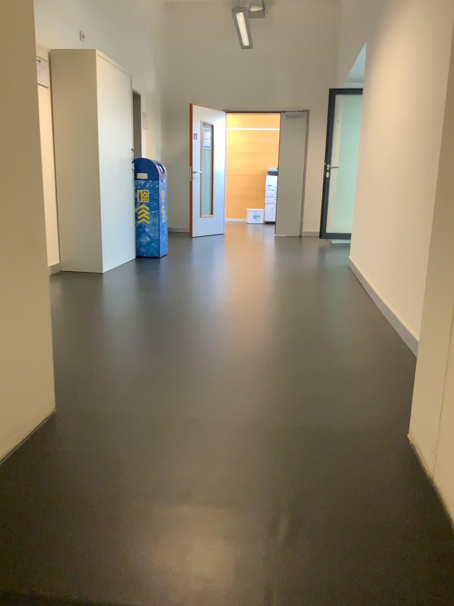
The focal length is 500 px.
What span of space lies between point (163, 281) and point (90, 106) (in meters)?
1.65

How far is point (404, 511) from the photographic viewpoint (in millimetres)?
1270

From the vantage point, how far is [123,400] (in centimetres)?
190

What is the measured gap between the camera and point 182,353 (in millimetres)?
2461

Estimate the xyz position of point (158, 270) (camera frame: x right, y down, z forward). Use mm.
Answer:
(-647, -253, 4809)

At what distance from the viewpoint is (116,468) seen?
56.1 inches

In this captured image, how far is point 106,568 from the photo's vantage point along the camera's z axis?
107cm

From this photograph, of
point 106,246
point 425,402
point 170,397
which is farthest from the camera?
point 106,246

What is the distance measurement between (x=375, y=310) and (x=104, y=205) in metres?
2.63

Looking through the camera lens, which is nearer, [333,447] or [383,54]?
[333,447]

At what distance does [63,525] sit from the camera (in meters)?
1.19

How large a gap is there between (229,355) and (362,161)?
2.39 meters

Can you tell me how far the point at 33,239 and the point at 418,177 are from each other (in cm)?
195

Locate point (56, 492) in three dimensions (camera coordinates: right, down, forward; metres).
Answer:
(-0.44, 0.51, 1.31)

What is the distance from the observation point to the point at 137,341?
2.63 meters

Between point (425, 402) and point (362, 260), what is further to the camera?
point (362, 260)

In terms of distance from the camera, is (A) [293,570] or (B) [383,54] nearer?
(A) [293,570]

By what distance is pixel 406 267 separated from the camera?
2680 mm

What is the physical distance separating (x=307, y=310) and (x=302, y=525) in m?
2.19

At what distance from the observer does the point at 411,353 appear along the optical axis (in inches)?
98.3

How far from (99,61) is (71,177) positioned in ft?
3.43

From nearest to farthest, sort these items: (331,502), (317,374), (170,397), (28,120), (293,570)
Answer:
(293,570)
(331,502)
(28,120)
(170,397)
(317,374)

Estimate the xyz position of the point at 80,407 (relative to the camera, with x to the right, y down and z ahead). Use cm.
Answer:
(-53, 40, 182)
